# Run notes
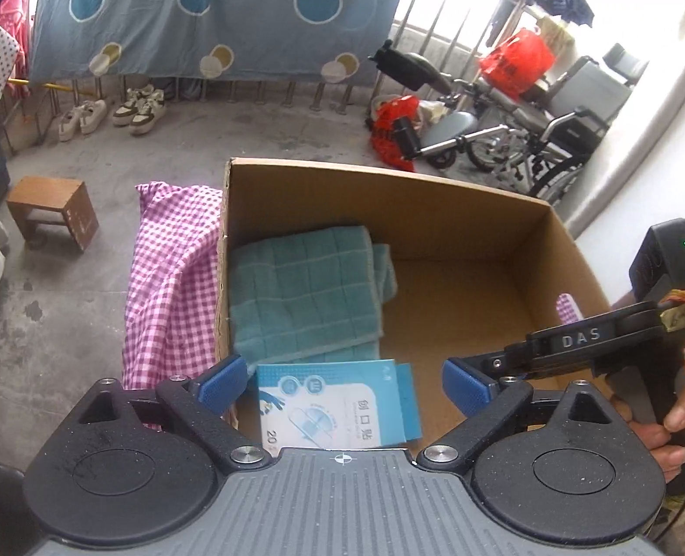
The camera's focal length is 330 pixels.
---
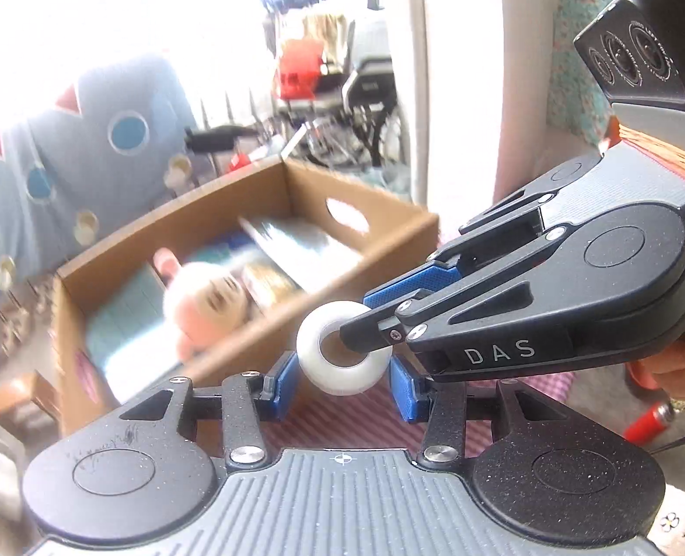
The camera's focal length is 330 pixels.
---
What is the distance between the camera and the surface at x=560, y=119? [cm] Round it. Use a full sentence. The camera depth at the surface at x=560, y=119 is 104 centimeters.
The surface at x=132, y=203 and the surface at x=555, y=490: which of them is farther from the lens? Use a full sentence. Of the surface at x=132, y=203 and the surface at x=555, y=490, the camera is farther from the surface at x=132, y=203.
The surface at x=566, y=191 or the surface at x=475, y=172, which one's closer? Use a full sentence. Of the surface at x=475, y=172 and the surface at x=566, y=191, the one in front from the camera's view is the surface at x=566, y=191.
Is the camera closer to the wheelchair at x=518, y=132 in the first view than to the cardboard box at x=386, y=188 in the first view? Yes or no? No
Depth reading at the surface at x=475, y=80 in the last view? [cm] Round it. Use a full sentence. The range from the camera to the surface at x=475, y=80 in the last view is 80 centimeters.
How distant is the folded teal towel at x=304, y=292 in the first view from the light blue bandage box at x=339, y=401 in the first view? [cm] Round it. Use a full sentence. As the crow flies, the light blue bandage box at x=339, y=401 in the first view to the folded teal towel at x=304, y=292 in the first view is 9 centimeters.
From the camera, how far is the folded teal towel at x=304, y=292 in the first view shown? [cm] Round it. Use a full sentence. As far as I can tell, the folded teal towel at x=304, y=292 in the first view shown is 27 centimeters from the camera.
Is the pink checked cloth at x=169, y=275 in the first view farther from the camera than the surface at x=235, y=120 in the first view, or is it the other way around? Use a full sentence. Of the pink checked cloth at x=169, y=275 in the first view and the surface at x=235, y=120 in the first view, the one with the larger depth is the surface at x=235, y=120 in the first view.
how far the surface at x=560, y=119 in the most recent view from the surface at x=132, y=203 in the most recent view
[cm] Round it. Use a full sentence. The 3D distance between the surface at x=560, y=119 in the most recent view and the surface at x=132, y=203 in the most recent view comes to 208 centimeters.
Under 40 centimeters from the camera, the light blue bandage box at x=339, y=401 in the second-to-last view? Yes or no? Yes
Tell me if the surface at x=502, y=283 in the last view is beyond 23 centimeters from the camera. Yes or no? No
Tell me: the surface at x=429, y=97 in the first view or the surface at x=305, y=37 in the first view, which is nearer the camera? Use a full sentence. Of the surface at x=429, y=97 in the first view and the surface at x=305, y=37 in the first view, the one in front from the camera's view is the surface at x=305, y=37 in the first view.
